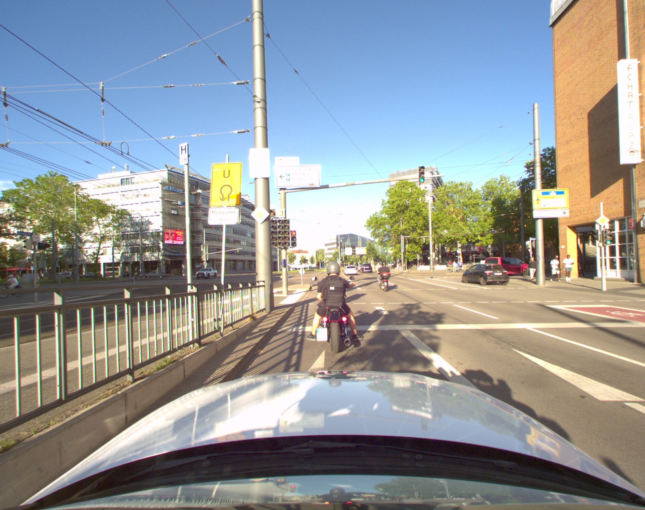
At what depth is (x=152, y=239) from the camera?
66271 mm

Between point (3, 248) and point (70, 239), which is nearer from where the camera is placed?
point (70, 239)

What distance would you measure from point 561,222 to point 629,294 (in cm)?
1097

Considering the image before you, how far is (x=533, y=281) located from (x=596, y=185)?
716 cm

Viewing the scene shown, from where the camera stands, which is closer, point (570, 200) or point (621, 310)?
point (621, 310)

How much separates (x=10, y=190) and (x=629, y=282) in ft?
270

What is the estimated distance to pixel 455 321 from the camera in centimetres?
735

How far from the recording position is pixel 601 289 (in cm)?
1418

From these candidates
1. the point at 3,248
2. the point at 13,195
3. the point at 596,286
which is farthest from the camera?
the point at 3,248

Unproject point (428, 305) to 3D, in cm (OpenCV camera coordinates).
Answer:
(387, 183, 1007)

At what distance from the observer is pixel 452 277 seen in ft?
92.8

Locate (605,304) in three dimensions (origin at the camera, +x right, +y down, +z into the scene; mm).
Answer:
(10105, 1731, 9764)

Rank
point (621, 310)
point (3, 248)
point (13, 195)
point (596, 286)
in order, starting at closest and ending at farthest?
point (621, 310)
point (596, 286)
point (13, 195)
point (3, 248)

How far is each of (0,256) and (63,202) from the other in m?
40.0

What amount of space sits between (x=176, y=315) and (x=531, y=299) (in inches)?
516

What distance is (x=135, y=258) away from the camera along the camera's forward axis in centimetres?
6742

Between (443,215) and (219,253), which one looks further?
(219,253)

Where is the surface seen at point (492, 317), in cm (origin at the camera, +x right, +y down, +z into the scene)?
(478, 172, 777)

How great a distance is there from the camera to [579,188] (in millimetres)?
19493

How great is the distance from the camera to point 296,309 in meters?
9.53

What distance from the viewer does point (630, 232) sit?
1670cm

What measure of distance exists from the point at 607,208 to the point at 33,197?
8094 centimetres

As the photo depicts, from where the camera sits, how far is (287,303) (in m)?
11.2
